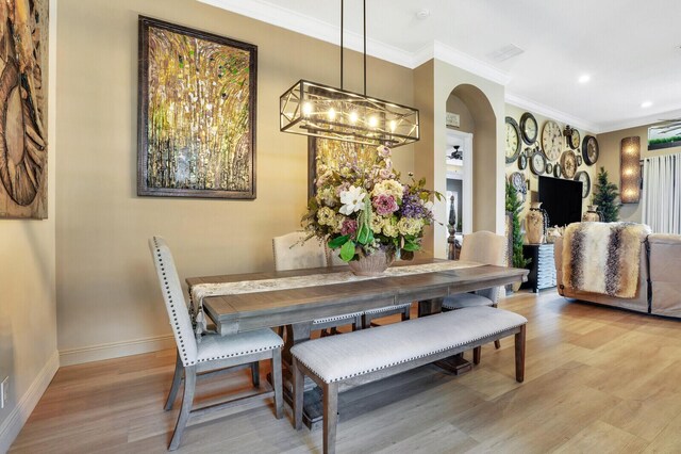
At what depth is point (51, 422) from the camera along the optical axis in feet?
6.01

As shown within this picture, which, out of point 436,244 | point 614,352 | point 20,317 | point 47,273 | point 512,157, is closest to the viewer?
point 20,317

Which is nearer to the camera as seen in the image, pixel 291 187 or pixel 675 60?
pixel 291 187

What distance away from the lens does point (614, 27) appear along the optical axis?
361 centimetres

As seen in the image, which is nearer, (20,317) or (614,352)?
(20,317)

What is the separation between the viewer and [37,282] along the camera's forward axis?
2.11 meters

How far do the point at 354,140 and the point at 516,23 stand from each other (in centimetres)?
238

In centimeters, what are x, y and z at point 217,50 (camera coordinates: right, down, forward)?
(-108, -155, 302)

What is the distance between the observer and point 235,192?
10.2 feet

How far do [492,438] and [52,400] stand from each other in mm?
2511

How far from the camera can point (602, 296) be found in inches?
164

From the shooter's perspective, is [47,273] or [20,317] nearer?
[20,317]

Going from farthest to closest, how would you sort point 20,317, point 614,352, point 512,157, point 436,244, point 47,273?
point 512,157
point 436,244
point 614,352
point 47,273
point 20,317

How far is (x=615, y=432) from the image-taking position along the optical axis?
1.76 metres

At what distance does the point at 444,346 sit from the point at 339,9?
317 cm

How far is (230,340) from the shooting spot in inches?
70.7

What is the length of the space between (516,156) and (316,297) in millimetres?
5191

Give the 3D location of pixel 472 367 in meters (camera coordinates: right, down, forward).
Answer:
(0.97, 1.02, 2.51)

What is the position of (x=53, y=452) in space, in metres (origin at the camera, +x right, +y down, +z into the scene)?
(-1.34, 1.05, 1.60)

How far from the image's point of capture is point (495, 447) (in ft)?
5.38

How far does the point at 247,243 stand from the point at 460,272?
1.90m

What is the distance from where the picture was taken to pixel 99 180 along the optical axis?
8.63ft

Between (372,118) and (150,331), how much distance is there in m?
2.49
